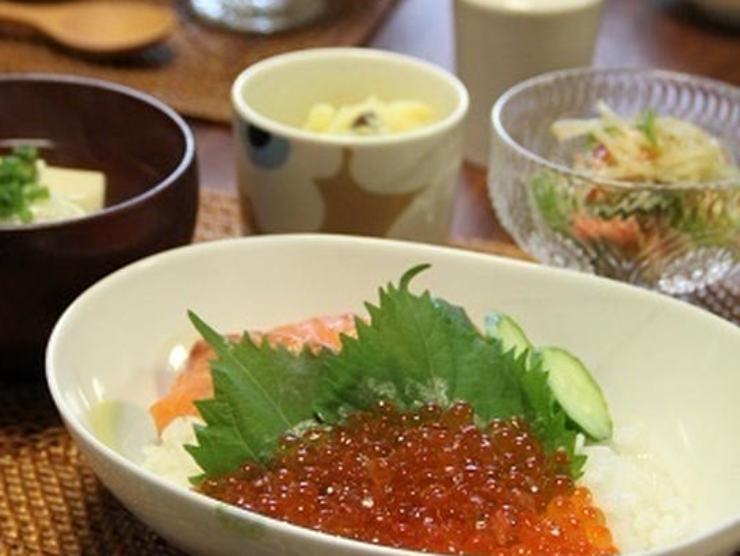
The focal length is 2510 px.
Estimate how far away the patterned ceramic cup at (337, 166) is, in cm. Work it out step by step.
Edge pixels: (234, 145), (464, 145)
Real size ≈ 9.3 cm
Size in pixels = 464 - 234 = 230 px
Depth = focal length * real size / size in pixels = 2510 * 9.3 / 230 = 101.5 cm
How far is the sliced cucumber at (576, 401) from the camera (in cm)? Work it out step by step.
Edge pixels: (545, 347), (609, 440)
Real size ≈ 4.1 cm
Size in pixels = sqrt((609 - 545)^2 + (440 - 347)^2) = 113 px
Depth = focal length * real size / size in pixels = 2510 * 4.1 / 113 = 91.1 cm
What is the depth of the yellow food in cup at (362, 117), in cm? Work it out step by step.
Edge pixels: (306, 117), (438, 117)
Real size ≈ 5.5 cm
Size in pixels = 438 - 306 = 132 px
Depth = focal length * real size / size in pixels = 2510 * 5.5 / 132 = 104.6 cm
